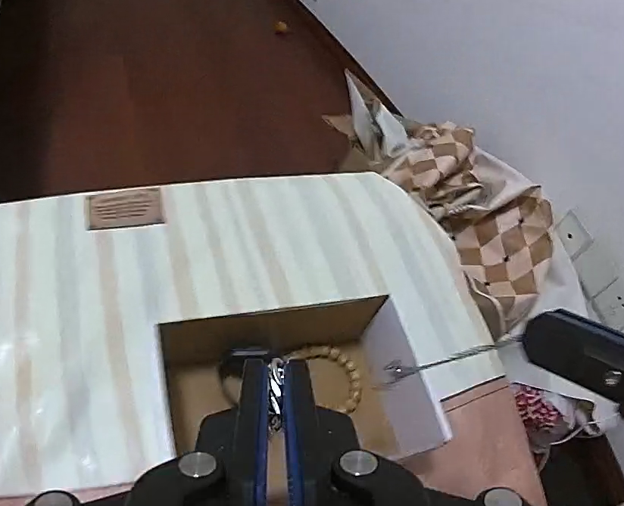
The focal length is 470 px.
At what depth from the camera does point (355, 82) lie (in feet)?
3.455

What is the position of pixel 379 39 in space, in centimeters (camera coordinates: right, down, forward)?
(22.3, -67.3, 135.2)

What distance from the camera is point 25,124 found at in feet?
3.516

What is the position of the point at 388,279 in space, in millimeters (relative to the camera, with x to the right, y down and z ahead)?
(75, 26, 448)

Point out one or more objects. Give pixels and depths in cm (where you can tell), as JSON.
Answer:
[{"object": "pink table", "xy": [486, 440], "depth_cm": 36.8}, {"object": "silver chain", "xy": [279, 386]}, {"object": "wooden bead bracelet", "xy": [352, 377]}, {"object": "striped mat", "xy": [2, 343], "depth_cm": 30.9}, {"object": "open cardboard box", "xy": [411, 386], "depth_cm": 32.6}]

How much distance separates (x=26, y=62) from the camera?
4.076 feet

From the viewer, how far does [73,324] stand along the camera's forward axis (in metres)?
0.338

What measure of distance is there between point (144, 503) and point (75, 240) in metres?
0.372

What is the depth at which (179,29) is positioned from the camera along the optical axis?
1.540m

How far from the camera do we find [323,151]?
1.281 metres

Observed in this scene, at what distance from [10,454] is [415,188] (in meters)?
0.710

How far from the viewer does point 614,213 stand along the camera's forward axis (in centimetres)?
76.6

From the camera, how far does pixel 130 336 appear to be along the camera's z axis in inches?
13.68

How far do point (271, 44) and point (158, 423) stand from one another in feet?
5.167

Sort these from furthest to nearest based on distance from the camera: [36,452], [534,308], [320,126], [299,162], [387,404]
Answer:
[320,126] > [299,162] > [534,308] > [387,404] > [36,452]

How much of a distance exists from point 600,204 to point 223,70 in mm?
1178

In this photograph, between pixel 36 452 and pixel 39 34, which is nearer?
pixel 36 452

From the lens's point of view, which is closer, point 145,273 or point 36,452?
point 36,452
